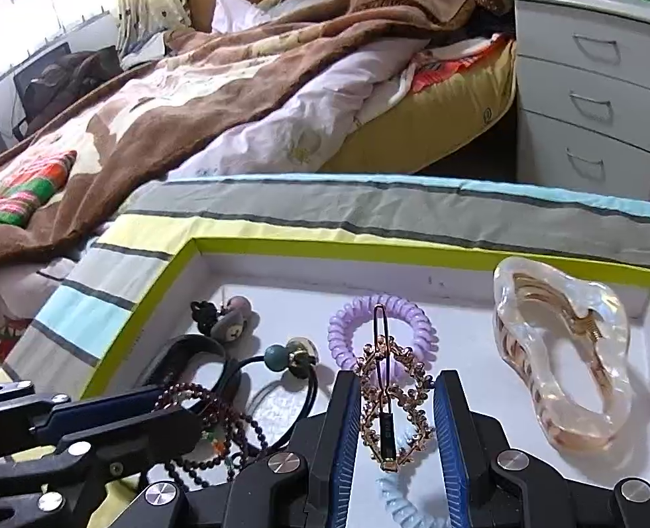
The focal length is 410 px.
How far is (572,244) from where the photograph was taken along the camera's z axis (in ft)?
0.704

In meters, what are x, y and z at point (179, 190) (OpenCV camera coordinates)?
(-0.153, -0.076, 0.401)

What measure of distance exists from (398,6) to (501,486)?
101.6 centimetres

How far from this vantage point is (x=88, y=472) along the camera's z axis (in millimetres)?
92

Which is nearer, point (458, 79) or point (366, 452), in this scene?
point (366, 452)

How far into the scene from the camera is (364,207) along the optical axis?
0.951ft

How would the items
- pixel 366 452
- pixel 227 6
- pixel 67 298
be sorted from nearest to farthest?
pixel 366 452
pixel 67 298
pixel 227 6

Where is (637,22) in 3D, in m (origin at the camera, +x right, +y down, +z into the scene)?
(0.553, -0.472, 0.491)

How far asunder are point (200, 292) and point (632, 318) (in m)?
0.259

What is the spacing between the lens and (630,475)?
114 mm

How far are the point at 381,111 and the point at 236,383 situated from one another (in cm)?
64.8

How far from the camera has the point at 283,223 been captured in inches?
11.86

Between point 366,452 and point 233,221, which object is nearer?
point 366,452

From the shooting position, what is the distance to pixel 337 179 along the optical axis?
327 millimetres

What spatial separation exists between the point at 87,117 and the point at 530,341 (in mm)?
1655

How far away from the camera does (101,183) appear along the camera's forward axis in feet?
1.965

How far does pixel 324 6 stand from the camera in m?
1.089
